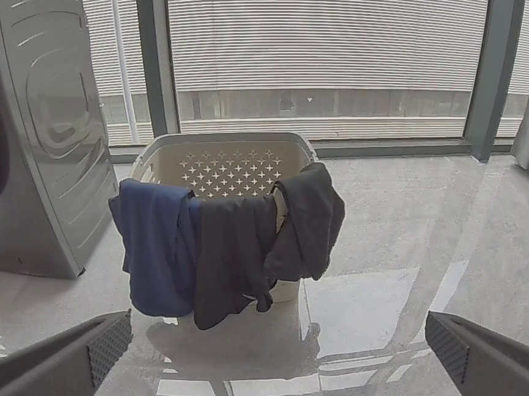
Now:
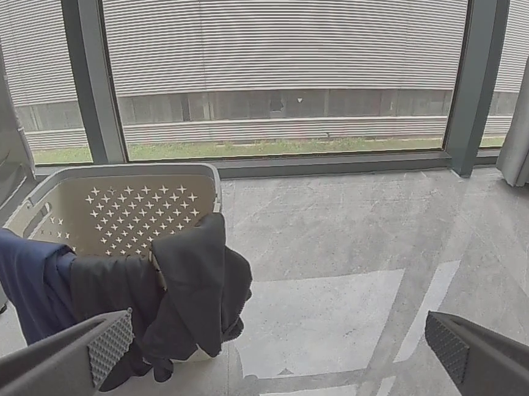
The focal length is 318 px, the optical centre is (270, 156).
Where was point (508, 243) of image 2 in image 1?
[524, 214]
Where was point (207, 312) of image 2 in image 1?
[319, 238]
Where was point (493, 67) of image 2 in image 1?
[508, 65]
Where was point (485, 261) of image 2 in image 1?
[506, 227]
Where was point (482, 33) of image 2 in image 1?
[499, 34]
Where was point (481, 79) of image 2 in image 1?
[497, 76]
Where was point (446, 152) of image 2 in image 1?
[466, 140]
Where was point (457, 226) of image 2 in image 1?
[480, 200]
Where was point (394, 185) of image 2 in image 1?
[423, 167]
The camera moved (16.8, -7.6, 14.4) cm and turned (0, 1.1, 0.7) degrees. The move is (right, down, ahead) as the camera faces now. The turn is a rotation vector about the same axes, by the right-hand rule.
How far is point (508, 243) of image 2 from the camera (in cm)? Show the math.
In image 1: (524, 214)
Lens distortion: too large to triangulate
Depth ~ 87.5 cm
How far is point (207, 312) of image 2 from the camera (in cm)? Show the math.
In image 1: (319, 238)
Lens distortion: too large to triangulate
Depth ~ 41.3 cm
